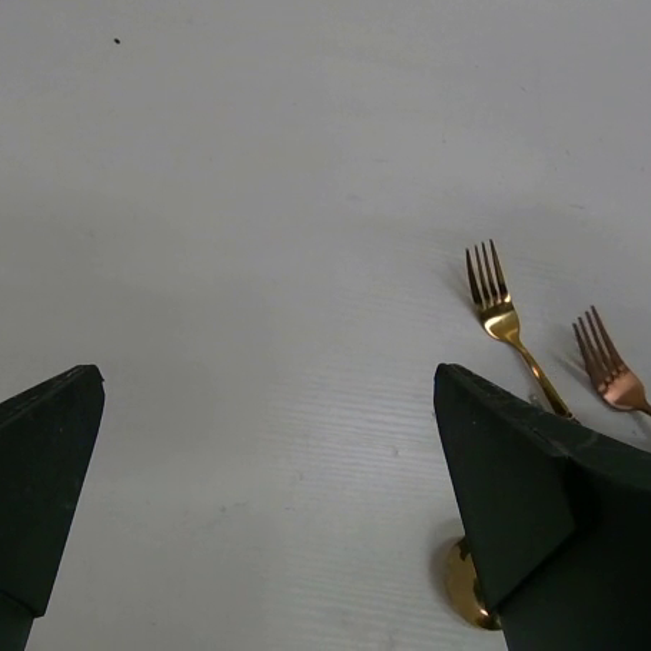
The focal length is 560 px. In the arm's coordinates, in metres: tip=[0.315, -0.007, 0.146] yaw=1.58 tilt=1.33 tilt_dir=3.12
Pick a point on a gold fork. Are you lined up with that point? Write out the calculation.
Gold fork: pixel (614, 379)
Where the gripper would land if it went straight down: (238, 468)
Offset right in the picture ≈ 0.209 m
Offset up in the picture ≈ 0.050 m
Picture right, in the arm's axes = (cos(yaw), sin(yaw)) = (cos(1.58), sin(1.58)) = (-0.009, 1.000)
Picture up, in the arm's axes = (-sin(yaw), cos(yaw)) = (-1.000, -0.009)
Move = offset right · picture right + offset up · picture up = 0.209 · (-0.009, 1.000) + 0.050 · (-1.000, -0.009) = (-0.052, 0.209) m
New position = tip + move = (0.315, -0.007) + (-0.052, 0.209) = (0.263, 0.202) m
Distance to move = √((-0.052)² + 0.209²) = 0.215 m
Lined up (within 0.02 m)? 0.215 ≥ 0.02, so no
